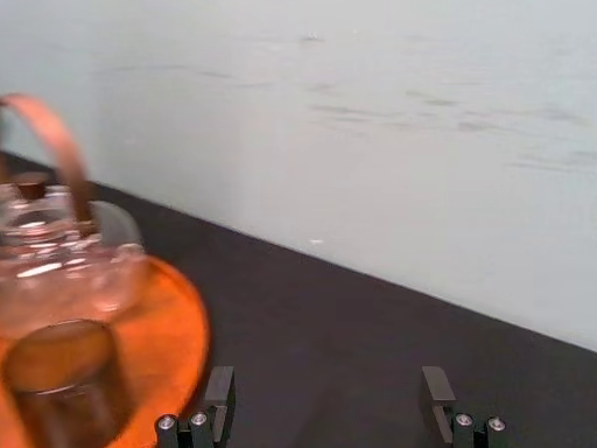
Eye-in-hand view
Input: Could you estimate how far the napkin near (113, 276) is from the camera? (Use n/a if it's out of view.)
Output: n/a
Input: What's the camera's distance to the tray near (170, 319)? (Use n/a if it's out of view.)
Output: 39.9 centimeters
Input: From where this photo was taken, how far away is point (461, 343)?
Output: 37.7 centimeters
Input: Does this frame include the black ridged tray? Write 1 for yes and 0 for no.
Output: 0
